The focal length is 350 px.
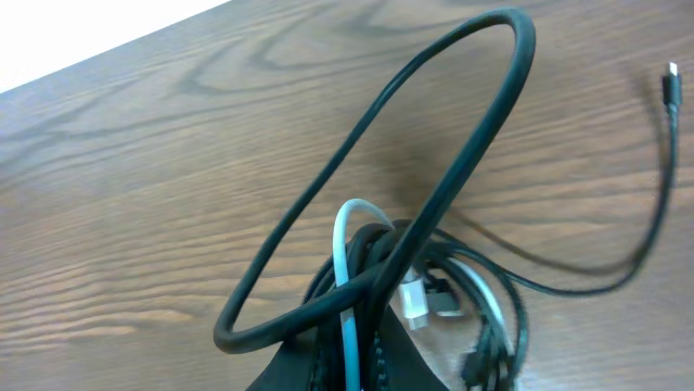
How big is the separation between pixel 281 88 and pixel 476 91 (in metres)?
0.189

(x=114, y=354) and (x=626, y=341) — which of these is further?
(x=114, y=354)

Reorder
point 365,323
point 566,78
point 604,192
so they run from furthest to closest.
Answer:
1. point 566,78
2. point 604,192
3. point 365,323

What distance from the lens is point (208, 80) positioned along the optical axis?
388mm

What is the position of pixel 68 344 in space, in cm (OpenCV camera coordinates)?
(-27.3, 14.5, 33.9)

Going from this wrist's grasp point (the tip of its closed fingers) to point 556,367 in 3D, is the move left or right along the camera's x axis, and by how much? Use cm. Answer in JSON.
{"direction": "right", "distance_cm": 14.1}

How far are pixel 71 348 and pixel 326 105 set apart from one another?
0.341 metres

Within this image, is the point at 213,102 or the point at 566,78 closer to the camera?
the point at 566,78

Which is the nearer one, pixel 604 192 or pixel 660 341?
pixel 660 341

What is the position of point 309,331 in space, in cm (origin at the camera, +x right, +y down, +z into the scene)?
(-0.8, 2.9, 7.4)

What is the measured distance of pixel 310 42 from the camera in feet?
1.202

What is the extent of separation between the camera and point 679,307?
22.8cm

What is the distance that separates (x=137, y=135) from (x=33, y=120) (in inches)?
7.05

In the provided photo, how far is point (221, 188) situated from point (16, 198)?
281mm

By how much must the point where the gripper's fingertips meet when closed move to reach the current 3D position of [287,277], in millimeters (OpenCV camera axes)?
(-52, 36, 206)

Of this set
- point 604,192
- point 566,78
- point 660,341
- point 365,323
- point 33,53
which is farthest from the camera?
point 33,53

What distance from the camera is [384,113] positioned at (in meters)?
0.322

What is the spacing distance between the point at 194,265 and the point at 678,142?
1.328 feet

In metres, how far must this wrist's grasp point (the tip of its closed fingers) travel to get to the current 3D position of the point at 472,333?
0.194

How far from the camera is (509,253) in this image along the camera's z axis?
263 mm

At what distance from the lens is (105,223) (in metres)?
0.370

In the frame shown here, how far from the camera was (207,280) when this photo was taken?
1.050 feet

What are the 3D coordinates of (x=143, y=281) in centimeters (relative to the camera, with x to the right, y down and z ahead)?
(-19.9, 8.3, 33.8)

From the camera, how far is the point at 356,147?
320mm

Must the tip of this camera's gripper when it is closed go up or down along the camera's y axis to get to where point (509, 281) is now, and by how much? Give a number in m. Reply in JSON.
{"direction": "down", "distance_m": 0.029}

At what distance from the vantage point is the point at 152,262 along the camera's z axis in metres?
0.341

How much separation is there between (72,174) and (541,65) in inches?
19.79
